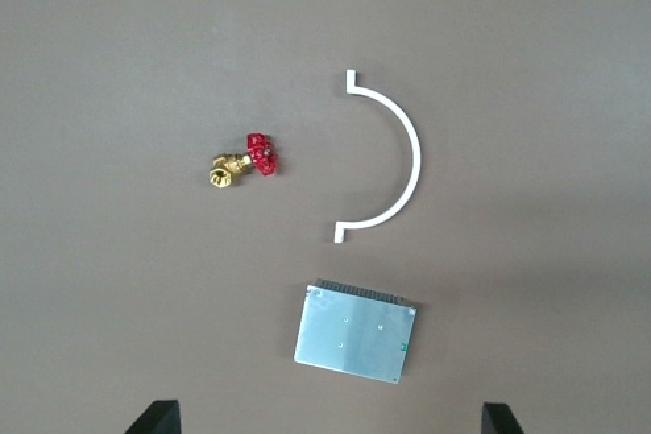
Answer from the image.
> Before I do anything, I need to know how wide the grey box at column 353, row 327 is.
About 128 millimeters.
